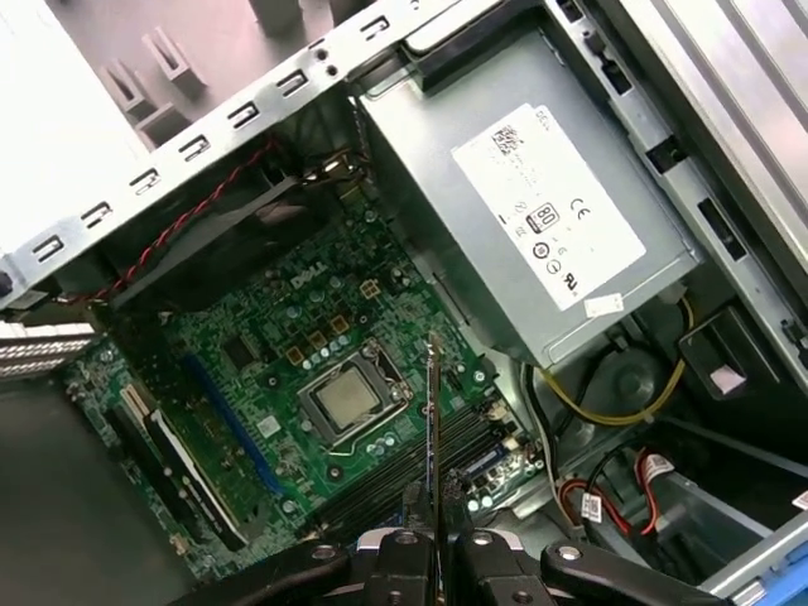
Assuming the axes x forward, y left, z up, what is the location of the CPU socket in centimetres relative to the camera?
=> (33.6, 2.9, -5.5)
